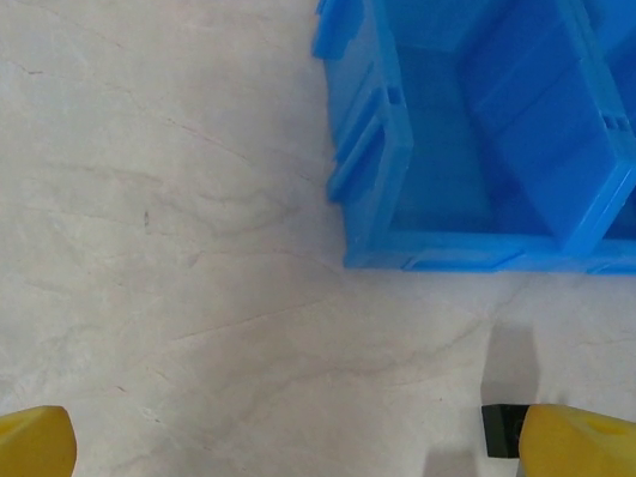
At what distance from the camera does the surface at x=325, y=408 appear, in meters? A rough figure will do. Looks like 0.29 m.
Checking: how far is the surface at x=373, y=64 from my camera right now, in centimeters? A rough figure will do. The surface at x=373, y=64 sits about 28 cm away.
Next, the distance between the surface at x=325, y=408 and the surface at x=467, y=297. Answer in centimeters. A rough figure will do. Roughly 14 cm.
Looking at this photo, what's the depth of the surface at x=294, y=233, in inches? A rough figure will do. Roughly 13 in from the viewpoint.
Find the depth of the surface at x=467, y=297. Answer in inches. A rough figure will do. Close to 14 in.
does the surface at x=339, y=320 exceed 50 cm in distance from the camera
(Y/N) N
